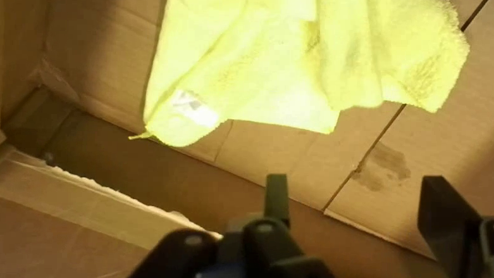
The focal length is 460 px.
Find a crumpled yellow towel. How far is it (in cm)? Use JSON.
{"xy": [276, 47], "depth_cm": 32.8}
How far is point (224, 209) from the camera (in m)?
0.401
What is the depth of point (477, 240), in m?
0.127
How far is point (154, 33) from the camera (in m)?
0.359
